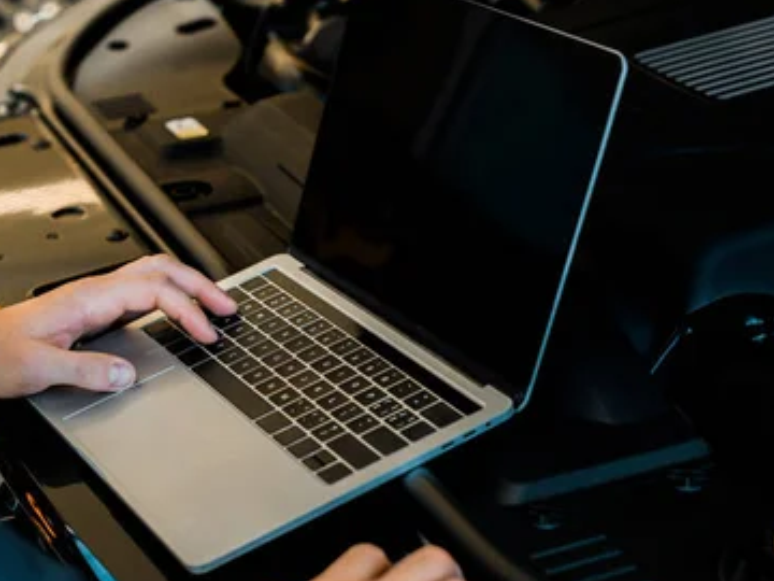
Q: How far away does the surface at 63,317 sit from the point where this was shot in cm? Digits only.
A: 140
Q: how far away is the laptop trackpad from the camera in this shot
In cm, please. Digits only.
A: 141
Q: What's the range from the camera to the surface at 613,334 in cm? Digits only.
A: 128
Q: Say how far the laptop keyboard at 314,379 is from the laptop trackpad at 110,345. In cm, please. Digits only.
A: 15
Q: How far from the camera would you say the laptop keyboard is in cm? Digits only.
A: 133
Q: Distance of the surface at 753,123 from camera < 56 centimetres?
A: no
